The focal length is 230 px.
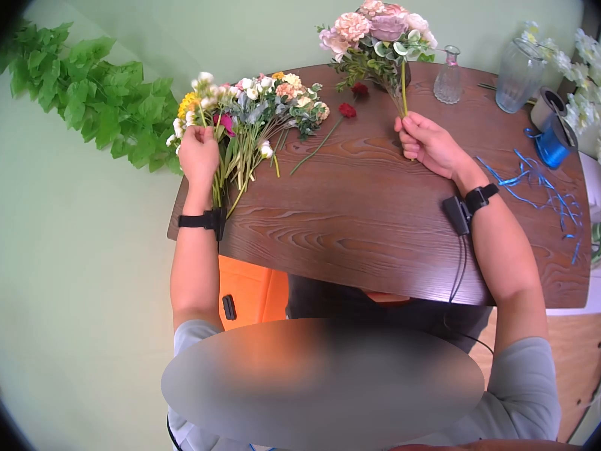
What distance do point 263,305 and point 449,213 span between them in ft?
2.587

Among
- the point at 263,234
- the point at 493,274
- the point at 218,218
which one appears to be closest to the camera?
the point at 493,274

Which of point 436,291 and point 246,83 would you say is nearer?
point 436,291

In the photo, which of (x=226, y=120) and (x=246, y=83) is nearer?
(x=246, y=83)

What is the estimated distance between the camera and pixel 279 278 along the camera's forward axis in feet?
3.089

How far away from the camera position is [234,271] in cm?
93.4

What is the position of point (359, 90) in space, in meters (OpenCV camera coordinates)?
(0.140, -0.324, 0.471)

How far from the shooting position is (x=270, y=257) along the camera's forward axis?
0.495 metres

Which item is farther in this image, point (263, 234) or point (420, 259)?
point (263, 234)

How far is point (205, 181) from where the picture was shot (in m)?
0.393

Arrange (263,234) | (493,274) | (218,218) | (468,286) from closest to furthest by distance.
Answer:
(493,274)
(468,286)
(218,218)
(263,234)

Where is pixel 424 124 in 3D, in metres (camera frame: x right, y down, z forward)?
(0.219, -0.181, 0.338)

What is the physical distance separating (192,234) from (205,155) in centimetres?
14.7

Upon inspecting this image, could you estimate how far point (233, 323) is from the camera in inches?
35.33

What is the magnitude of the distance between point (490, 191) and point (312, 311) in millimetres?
496

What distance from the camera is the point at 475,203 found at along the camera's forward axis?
0.305 meters

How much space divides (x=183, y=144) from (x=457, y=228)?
1.765 ft

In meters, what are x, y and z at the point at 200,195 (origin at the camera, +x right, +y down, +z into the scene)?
(-0.182, -0.054, 0.389)

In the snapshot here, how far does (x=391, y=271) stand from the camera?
0.389 m

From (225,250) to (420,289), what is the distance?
44.8 centimetres

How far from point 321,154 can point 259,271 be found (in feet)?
1.893

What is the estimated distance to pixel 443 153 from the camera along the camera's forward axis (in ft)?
1.046

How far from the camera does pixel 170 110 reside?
681mm
